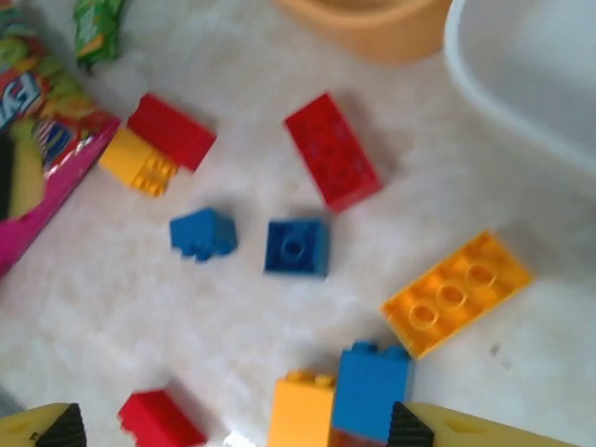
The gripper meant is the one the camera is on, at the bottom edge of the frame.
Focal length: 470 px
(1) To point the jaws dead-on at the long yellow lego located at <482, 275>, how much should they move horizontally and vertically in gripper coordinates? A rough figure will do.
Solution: Move the gripper 12 centimetres to the right and 3 centimetres down.
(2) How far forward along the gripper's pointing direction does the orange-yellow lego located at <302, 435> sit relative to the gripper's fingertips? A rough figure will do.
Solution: 10 centimetres.
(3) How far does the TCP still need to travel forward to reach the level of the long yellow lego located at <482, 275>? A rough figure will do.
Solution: Roughly 12 centimetres.
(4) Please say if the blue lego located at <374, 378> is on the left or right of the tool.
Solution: From what I can see, right.
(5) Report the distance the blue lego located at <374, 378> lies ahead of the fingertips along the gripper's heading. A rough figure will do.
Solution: 10 centimetres from the fingertips.
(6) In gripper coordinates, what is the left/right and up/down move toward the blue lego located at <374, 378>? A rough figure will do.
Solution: Aligning the claw with the blue lego located at <374, 378> in the gripper's own frame takes 7 centimetres to the right and 8 centimetres down.
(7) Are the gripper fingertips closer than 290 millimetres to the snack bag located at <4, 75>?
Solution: No.
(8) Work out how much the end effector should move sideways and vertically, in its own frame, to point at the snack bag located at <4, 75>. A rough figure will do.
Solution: The in-plane displacement from the gripper axis to the snack bag located at <4, 75> amounts to 19 centimetres to the left and 4 centimetres up.
